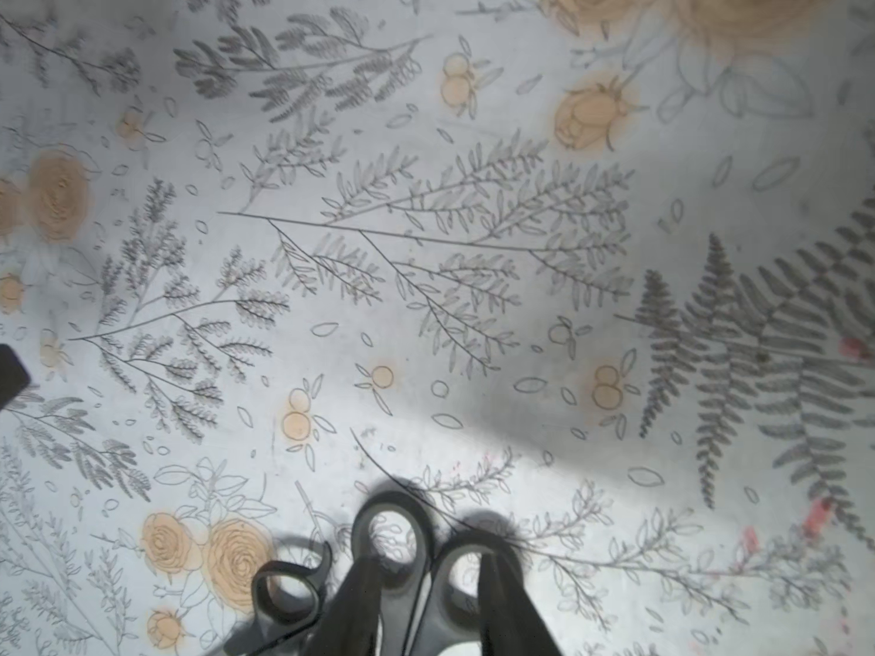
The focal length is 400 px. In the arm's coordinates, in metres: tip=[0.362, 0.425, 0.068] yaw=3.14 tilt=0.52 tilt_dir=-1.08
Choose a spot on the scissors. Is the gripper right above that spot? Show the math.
Scissors: pixel (447, 617)
Going straight down, the gripper lands at: (466, 499)
Error right in the image ≈ -0.007 m
Error up in the image ≈ -0.042 m
Image right, in the arm's axes = (cos(yaw), sin(yaw)) = (cos(3.14), sin(3.14)) = (-1.000, 0.002)
Image up, in the arm's axes = (-sin(yaw), cos(yaw)) = (-0.002, -1.000)
Move = error right · image right + error up · image up = -0.007 · (-1.000, 0.002) + (-0.042) · (-0.002, -1.000) = (0.007, 0.042) m
Goal = tip + move = (0.362, 0.425) + (0.007, 0.042) = (0.369, 0.467) m
Distance to move = √(0.007² + 0.042²) = 0.043 m
Lined up (within 0.02 m)? 0.043 ≥ 0.02, so no
